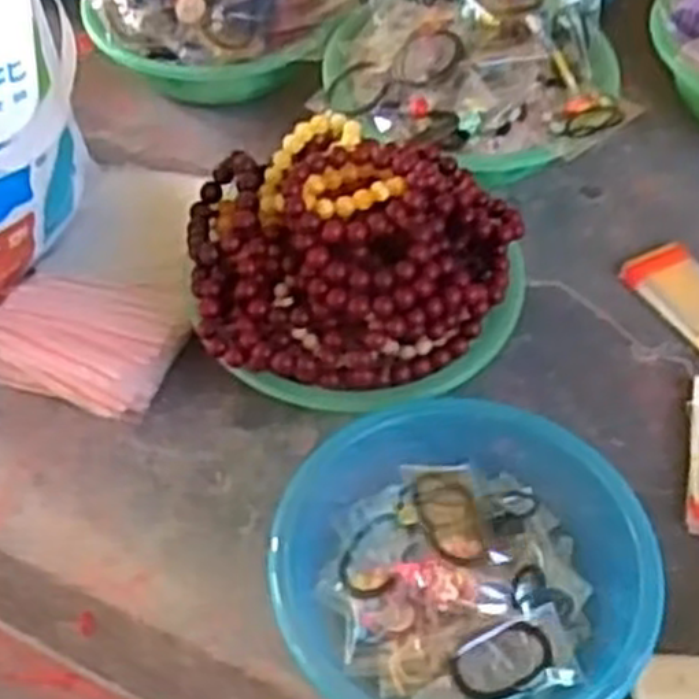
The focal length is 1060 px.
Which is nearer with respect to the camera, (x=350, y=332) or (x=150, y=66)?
(x=350, y=332)

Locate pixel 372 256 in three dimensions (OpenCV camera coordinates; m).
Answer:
(0.015, -0.061, 0.719)

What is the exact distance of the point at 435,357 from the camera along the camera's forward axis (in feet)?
2.385

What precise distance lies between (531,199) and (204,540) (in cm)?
41.6

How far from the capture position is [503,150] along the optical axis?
2.879 feet

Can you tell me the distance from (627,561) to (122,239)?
1.465ft

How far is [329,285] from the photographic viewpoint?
0.698 meters

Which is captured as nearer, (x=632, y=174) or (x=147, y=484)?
(x=147, y=484)

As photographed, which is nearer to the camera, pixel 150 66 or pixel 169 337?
pixel 169 337

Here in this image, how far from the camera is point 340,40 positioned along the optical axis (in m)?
0.924

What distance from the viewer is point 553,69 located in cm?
91.7

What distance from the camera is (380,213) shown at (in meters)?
0.704

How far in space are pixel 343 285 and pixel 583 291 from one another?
24.0 cm

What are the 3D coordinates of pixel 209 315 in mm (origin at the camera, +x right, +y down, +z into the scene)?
(-96, -23, 726)

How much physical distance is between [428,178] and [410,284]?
9.1 cm

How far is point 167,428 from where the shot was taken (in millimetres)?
769

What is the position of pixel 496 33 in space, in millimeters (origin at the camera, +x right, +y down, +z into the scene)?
(120, -259, 902)

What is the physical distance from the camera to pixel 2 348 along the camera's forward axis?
0.778 meters

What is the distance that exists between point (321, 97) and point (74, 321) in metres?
0.294

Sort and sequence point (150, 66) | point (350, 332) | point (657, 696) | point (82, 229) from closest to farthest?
point (657, 696) → point (350, 332) → point (82, 229) → point (150, 66)

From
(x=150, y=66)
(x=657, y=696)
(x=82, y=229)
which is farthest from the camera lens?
(x=150, y=66)

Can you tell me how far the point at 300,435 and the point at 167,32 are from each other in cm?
38.4

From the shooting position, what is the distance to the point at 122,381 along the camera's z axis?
745 millimetres
